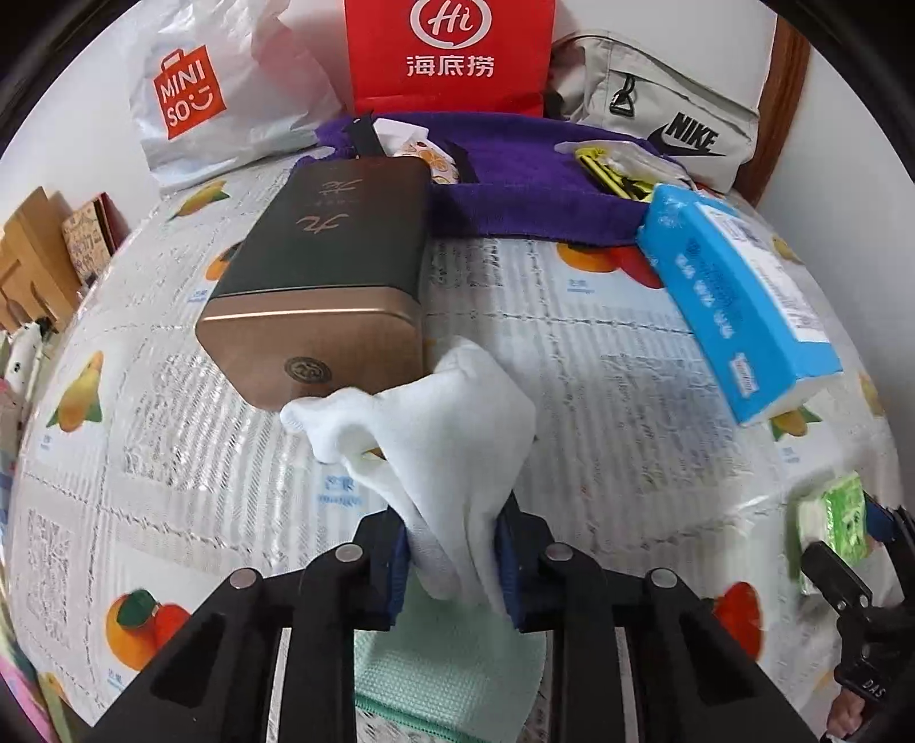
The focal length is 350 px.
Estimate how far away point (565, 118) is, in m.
0.344
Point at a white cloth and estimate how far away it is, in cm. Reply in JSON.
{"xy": [452, 434], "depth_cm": 9.7}
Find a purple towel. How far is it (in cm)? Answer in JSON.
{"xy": [532, 192], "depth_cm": 18.4}
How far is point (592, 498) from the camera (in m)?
0.130
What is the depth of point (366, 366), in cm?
11.6
